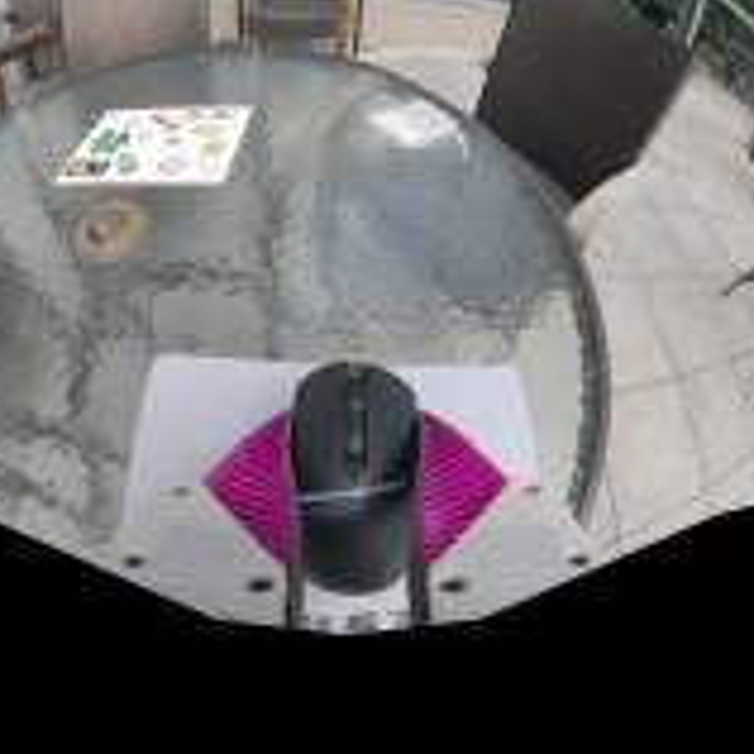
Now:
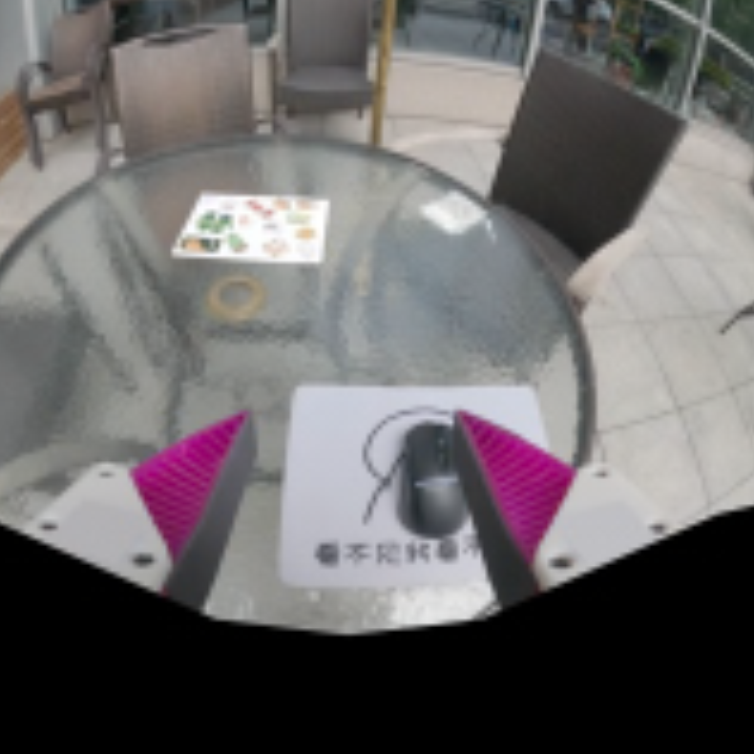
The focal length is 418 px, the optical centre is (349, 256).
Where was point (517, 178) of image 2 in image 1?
[503, 104]
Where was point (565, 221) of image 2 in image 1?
[557, 156]
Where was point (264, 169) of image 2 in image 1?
[185, 79]
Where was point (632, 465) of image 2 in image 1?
[626, 438]
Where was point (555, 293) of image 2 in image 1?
[549, 227]
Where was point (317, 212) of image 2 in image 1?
[233, 122]
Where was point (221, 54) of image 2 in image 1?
out of view
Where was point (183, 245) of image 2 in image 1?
[69, 171]
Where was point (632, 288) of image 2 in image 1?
[627, 240]
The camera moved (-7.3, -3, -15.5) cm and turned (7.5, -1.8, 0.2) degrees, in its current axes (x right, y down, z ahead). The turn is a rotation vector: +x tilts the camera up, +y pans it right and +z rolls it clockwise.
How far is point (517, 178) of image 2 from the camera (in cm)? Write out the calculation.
Same point in image 1: (503, 104)
Lens distortion: too large to triangulate
Depth ≈ 122.5 cm
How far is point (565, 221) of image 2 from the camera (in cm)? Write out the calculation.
Same point in image 1: (557, 156)
Lens distortion: too large to triangulate
Depth ≈ 113.1 cm
